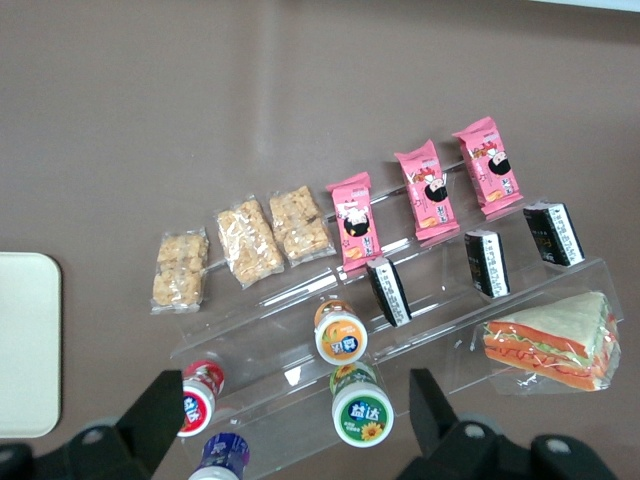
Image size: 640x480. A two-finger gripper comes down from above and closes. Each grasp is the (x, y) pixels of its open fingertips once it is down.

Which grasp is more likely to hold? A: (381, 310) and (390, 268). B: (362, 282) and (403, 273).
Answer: B

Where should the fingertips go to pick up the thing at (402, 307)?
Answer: [[366, 297], [405, 281]]

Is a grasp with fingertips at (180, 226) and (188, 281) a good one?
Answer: No

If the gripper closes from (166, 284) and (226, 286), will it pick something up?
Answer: No

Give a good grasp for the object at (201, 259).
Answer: [[152, 270], [212, 271]]

